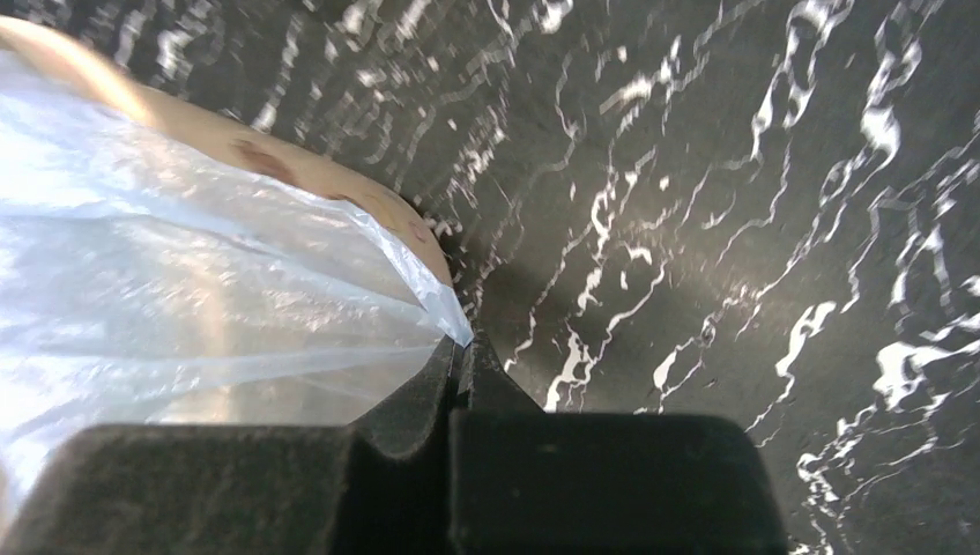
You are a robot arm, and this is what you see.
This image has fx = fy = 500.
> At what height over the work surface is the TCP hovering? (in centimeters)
I'd estimate 20.5 centimetres.
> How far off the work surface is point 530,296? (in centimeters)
Its height is 0.0 centimetres.
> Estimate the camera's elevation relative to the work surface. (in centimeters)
It's 34.5 centimetres up.
